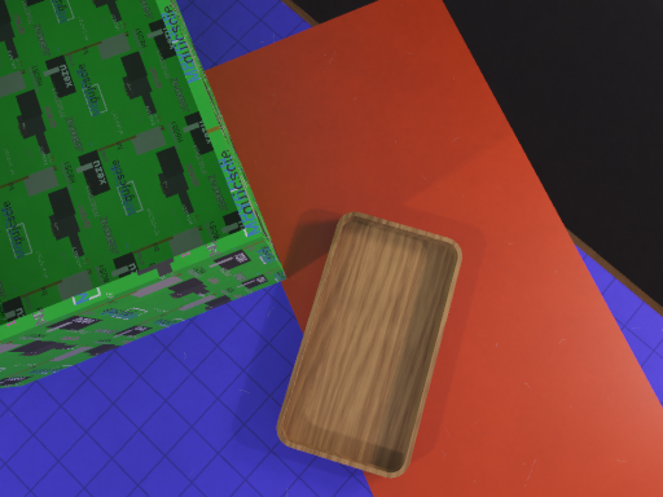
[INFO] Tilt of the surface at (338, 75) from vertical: 90°
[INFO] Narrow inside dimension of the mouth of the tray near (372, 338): 3.3 inches
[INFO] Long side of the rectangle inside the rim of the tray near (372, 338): 6.2 inches
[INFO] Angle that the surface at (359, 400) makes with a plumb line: 90°
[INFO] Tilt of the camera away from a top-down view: 11°
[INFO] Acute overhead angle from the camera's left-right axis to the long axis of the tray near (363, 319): 73°
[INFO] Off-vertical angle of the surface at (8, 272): 90°
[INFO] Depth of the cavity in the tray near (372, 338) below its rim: 0.5 inches
